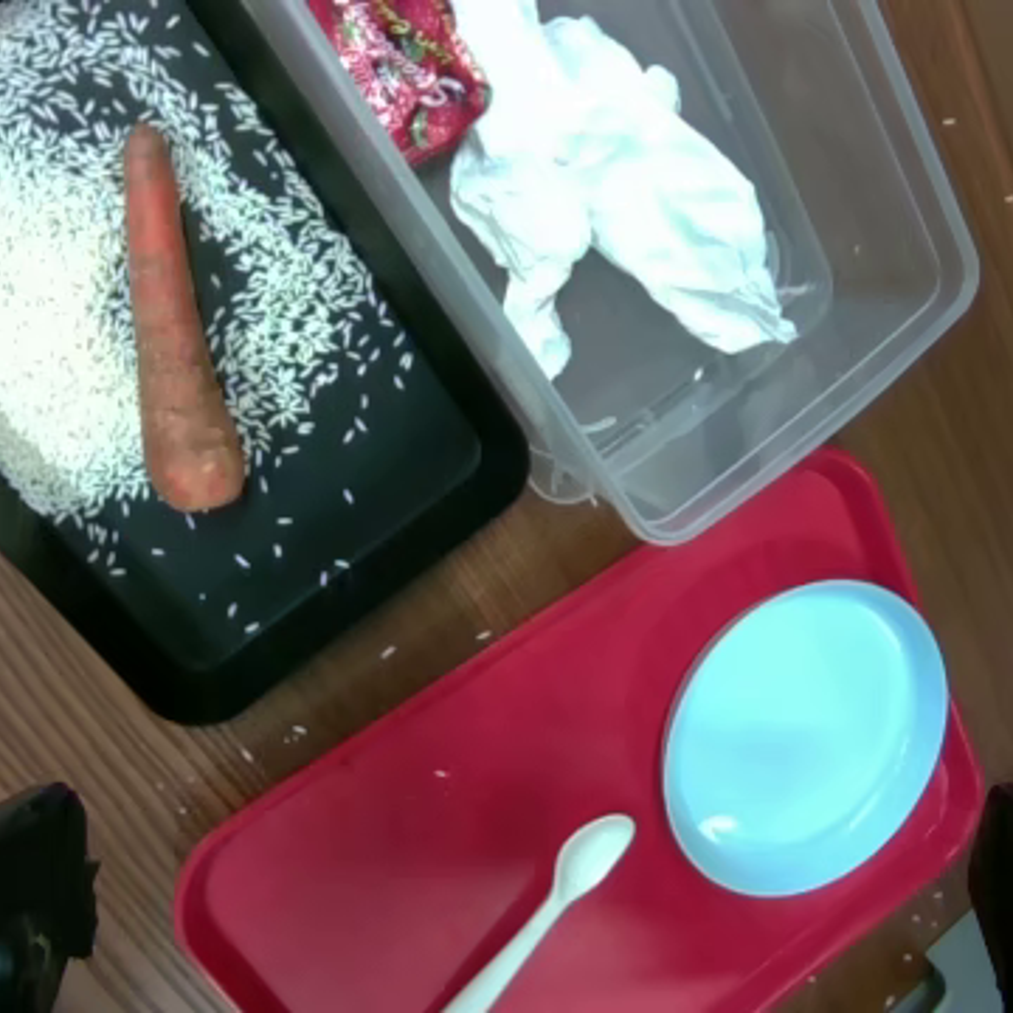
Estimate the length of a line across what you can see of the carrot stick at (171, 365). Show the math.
Real size ≈ 12.8 cm
Edges: (124, 172), (206, 508)
Size in pixels = √((206 − 124)² + (508 − 172)²) = 346 px
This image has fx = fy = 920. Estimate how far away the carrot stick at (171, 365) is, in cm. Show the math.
Distance = focal length × real size ÷ size in pixels = 920 × 12.8 ÷ 346 = 34.0 cm
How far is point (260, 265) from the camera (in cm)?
37.1
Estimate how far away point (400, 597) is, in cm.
42.3
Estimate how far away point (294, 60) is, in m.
0.33
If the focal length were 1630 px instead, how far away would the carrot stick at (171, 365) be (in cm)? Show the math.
Distance = focal length × real size ÷ size in pixels = 1630 × 12.8 ÷ 346 = 60.3 cm
